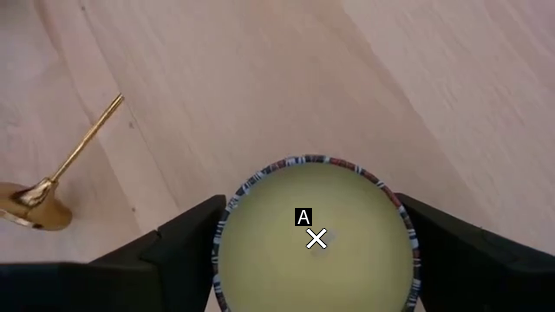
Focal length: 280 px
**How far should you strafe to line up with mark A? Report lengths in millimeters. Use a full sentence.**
The side offset from the fingertips to mark A works out to 3 mm to the right.

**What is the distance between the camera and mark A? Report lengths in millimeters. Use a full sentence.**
The camera is separated from mark A by 96 mm.

